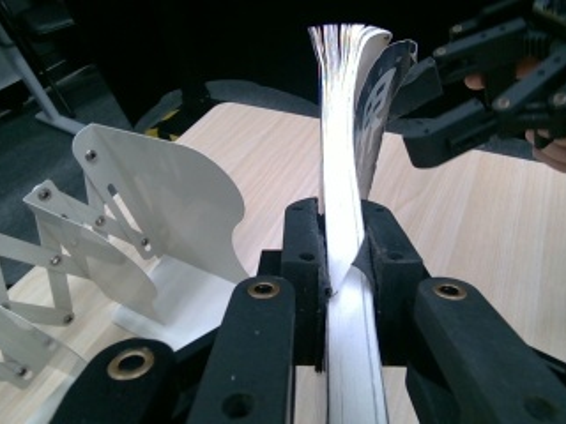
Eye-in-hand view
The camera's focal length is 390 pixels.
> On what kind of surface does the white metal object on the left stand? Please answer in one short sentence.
It stands on a light wood-grain tabletop.
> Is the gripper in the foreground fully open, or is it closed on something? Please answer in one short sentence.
The gripper is closed on a book or a similar bundle of pages.
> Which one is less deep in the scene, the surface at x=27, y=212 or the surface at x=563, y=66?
surface at x=563, y=66
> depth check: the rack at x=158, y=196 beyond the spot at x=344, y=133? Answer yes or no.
yes
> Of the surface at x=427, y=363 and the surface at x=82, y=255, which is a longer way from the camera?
surface at x=82, y=255
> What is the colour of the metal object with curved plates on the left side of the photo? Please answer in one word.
White
